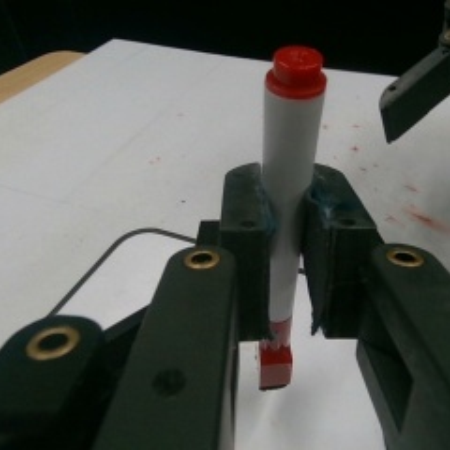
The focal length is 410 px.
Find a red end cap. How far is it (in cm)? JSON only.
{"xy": [295, 79], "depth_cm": 8.1}
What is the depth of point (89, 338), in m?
0.060
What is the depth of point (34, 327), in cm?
6.2
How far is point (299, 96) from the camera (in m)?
0.082
